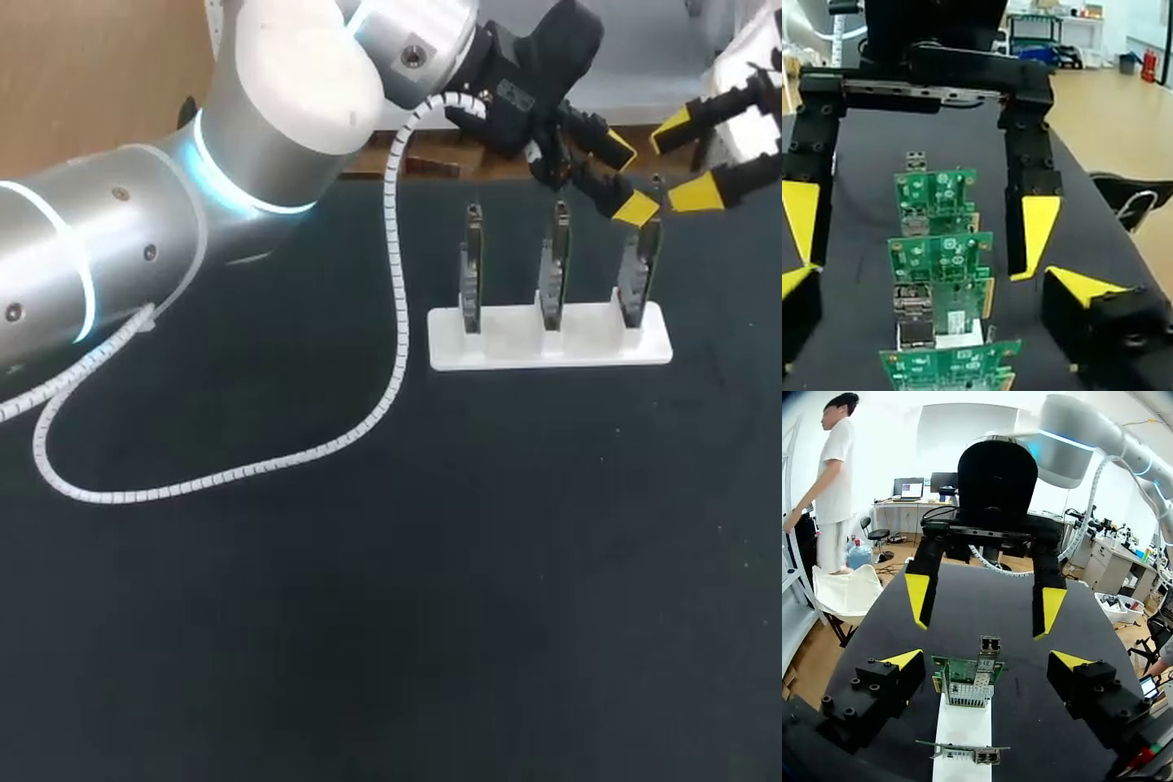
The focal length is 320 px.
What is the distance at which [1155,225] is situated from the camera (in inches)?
60.40

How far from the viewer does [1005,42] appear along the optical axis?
3299mm

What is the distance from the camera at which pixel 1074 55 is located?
384.8 centimetres

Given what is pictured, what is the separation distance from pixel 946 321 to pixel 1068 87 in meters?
3.44

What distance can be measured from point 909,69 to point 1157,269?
1.49m

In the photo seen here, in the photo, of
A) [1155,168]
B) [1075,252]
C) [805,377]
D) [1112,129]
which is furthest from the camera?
[1112,129]

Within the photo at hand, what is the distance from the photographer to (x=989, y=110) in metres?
0.75

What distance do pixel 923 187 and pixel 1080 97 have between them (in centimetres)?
318.2

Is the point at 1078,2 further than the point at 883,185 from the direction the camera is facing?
Yes

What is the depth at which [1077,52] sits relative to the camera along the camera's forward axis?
3.86 m

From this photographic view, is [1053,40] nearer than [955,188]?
No

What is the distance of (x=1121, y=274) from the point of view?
1.151 ft

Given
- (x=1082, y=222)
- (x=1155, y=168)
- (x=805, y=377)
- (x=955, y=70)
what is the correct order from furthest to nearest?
(x=1155, y=168) > (x=1082, y=222) > (x=805, y=377) > (x=955, y=70)

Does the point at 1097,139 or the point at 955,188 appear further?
the point at 1097,139

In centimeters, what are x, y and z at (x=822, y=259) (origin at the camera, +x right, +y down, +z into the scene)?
(-6.6, 2.9, 12.6)

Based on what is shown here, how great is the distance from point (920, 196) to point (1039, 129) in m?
0.13

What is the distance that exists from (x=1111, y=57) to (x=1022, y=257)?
5052 millimetres

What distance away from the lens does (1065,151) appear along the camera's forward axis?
23.32 inches

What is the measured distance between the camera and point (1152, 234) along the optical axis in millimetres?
1474

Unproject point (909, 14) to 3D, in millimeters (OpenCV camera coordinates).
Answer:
(-30, -83, 129)

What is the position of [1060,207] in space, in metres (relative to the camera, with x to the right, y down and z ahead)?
(0.121, 0.018, 0.460)

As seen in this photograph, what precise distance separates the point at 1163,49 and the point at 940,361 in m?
4.79

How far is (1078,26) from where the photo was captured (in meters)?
3.90
